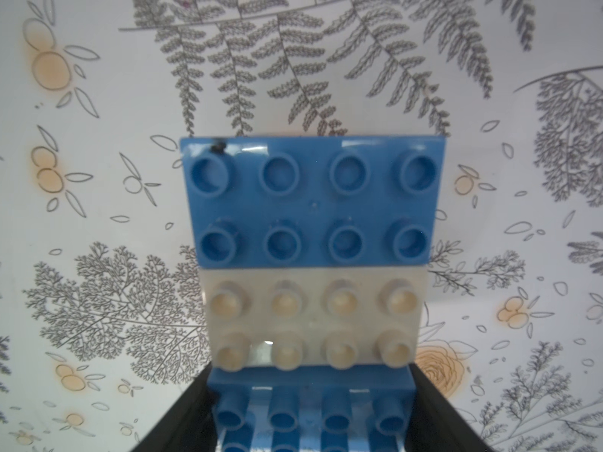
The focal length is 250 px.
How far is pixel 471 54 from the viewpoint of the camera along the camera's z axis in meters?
0.09

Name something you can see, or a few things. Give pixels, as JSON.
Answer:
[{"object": "rectangle", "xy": [313, 274]}]

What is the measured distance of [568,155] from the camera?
0.316 ft

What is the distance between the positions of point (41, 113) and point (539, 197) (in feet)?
0.63

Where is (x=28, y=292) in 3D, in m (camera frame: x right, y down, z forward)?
(-0.120, 0.027, 0.114)

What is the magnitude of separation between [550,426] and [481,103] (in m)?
0.17

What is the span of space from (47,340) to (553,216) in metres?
0.23

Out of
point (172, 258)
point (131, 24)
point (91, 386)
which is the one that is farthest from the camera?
point (91, 386)

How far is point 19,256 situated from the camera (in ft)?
0.36

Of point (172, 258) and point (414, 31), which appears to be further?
point (172, 258)

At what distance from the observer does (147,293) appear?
4.49 inches

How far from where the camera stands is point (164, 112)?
9.3 cm

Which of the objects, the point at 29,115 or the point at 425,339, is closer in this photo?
the point at 29,115

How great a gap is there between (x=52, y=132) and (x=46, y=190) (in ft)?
0.07

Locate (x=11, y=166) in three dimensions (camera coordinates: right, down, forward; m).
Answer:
(-0.110, -0.021, 0.098)

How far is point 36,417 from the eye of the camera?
0.445ft

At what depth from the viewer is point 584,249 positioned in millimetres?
108

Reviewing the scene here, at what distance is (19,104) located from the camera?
92mm
